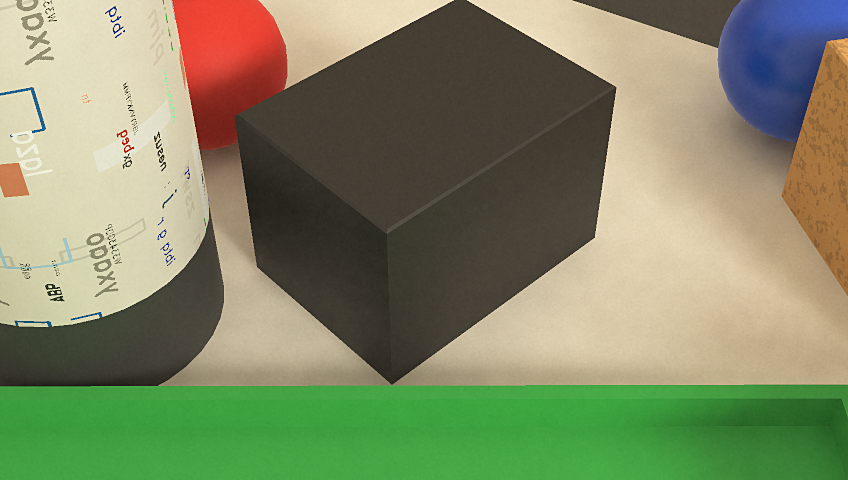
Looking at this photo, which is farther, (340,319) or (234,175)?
(234,175)

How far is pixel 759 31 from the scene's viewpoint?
1.383 feet

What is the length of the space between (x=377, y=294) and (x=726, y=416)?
0.114 meters

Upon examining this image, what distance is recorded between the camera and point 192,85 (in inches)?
16.26

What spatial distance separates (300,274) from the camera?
0.383 metres

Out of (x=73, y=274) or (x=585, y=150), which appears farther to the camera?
(x=585, y=150)

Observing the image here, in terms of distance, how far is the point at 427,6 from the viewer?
0.528 meters

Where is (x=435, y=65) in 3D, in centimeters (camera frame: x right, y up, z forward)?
(0.4, 5.7, 37.8)

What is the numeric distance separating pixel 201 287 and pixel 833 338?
211 millimetres

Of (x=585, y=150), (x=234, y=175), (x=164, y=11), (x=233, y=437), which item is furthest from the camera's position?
(x=234, y=175)

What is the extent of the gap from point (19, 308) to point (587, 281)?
0.189 metres

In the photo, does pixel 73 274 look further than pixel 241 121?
No

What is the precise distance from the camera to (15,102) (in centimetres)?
28.1

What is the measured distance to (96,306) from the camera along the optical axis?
336mm

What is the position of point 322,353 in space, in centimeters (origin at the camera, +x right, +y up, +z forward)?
(-3.4, -3.8, 38.1)

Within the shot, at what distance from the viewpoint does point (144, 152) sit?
1.035 feet

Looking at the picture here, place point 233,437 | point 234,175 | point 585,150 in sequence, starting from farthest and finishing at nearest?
1. point 234,175
2. point 585,150
3. point 233,437

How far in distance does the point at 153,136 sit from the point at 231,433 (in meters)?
0.098

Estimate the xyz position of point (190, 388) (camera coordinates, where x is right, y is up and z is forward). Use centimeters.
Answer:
(-7.1, -4.5, 35.0)

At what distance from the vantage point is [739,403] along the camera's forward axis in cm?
34.8

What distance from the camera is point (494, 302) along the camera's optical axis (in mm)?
391

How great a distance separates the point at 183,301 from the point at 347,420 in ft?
0.210

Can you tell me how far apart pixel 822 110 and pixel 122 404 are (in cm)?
25.2
